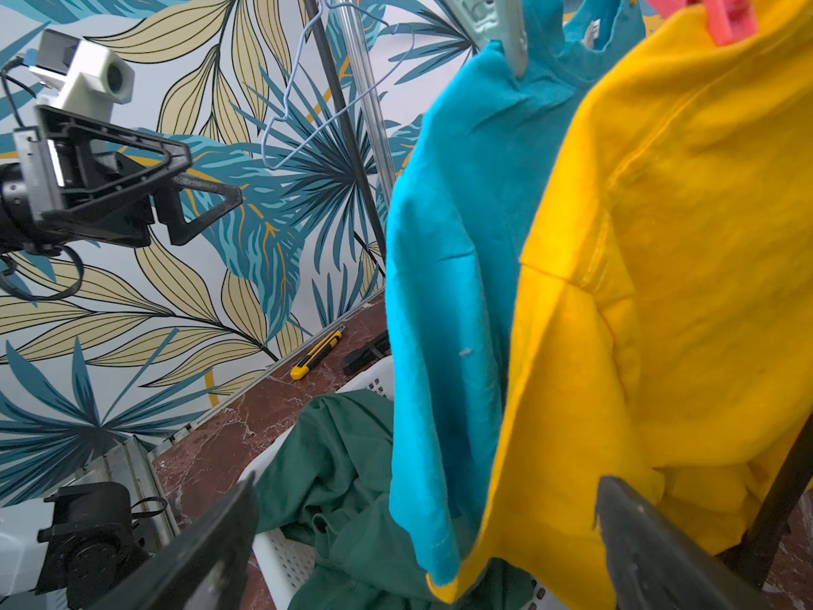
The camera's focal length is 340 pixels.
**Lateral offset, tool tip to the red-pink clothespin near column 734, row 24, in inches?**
To line the gripper up with the red-pink clothespin near column 734, row 24, it needs to move 3.8 in right.

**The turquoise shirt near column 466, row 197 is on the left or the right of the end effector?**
Relative to the gripper, the turquoise shirt near column 466, row 197 is on the right.

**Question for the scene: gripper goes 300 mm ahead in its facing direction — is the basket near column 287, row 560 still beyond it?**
No

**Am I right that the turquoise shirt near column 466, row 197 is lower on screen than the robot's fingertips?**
No.

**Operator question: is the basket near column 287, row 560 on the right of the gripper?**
No

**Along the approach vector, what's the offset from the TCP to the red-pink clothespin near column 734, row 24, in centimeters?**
The fingertips would come level with the red-pink clothespin near column 734, row 24 after a forward move of 7.2 cm.

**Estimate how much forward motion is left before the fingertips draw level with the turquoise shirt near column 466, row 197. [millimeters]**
The fingertips would come level with the turquoise shirt near column 466, row 197 after a forward move of 86 mm.

